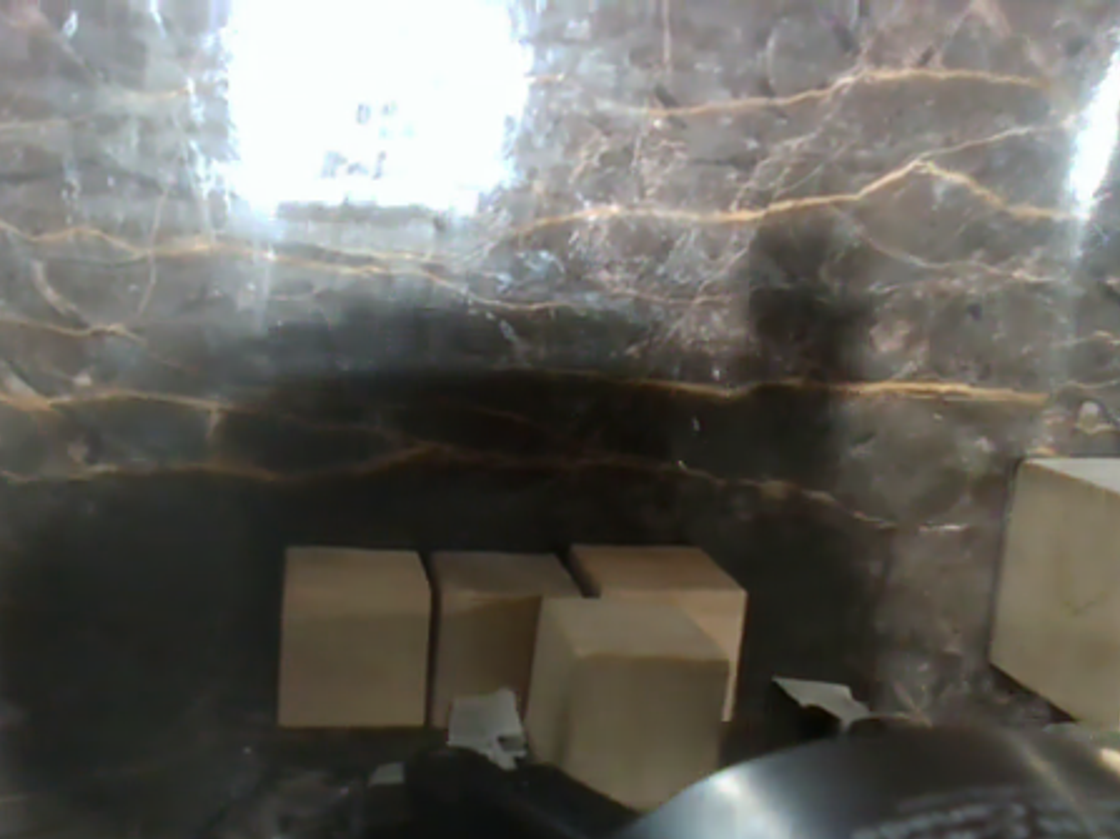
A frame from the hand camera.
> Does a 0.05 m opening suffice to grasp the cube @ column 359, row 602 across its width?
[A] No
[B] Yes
[B] Yes
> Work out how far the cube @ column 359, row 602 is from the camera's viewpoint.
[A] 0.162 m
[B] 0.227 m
[B] 0.227 m
